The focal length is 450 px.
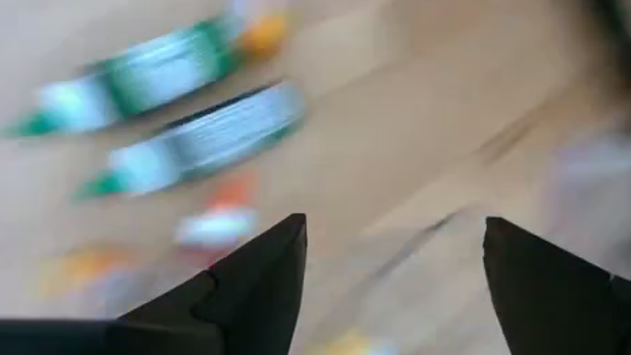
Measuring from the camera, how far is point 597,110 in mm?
417

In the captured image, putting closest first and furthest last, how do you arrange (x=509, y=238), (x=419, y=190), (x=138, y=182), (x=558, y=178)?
(x=509, y=238) → (x=138, y=182) → (x=419, y=190) → (x=558, y=178)

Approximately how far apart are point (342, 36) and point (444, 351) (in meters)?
0.247

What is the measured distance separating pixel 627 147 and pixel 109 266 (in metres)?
0.466

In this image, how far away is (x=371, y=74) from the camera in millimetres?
331

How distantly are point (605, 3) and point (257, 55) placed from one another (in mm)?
350

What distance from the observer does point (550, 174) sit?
0.385m

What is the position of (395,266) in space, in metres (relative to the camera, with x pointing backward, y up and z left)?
(-0.323, -0.064, -0.059)

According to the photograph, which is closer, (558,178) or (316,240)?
(316,240)

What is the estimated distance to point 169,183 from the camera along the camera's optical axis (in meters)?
0.255

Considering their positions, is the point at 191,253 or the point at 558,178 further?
the point at 558,178

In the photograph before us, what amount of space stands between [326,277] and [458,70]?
0.655ft

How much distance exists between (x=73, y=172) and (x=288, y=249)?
0.709 ft

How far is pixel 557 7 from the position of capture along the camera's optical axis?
41.1 centimetres

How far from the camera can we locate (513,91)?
0.380 metres

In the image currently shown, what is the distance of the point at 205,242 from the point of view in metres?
0.264

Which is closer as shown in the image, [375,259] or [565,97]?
[375,259]

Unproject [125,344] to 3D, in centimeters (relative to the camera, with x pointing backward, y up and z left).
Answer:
(-3.9, -1.4, 1.6)

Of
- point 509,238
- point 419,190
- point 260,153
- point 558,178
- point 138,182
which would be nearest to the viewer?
point 509,238

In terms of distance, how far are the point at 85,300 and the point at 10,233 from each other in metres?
0.052

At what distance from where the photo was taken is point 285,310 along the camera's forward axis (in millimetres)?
88

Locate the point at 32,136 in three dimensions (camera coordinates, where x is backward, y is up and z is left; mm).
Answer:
(-254, 22, 154)

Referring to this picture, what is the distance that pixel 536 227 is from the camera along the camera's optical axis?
375mm
